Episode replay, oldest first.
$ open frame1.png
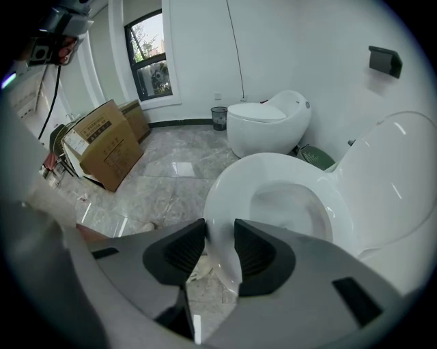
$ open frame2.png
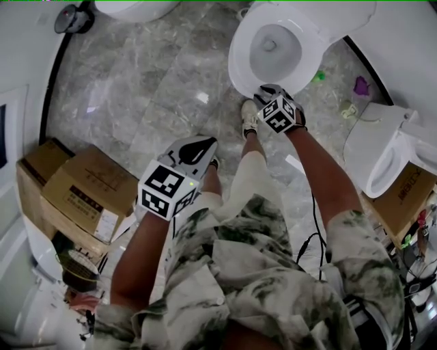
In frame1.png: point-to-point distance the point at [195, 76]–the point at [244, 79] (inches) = 24.4
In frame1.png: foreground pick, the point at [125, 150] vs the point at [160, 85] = point at [125, 150]
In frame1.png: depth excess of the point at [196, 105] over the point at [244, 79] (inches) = 11.9
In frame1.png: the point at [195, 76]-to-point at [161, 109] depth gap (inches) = 13.4
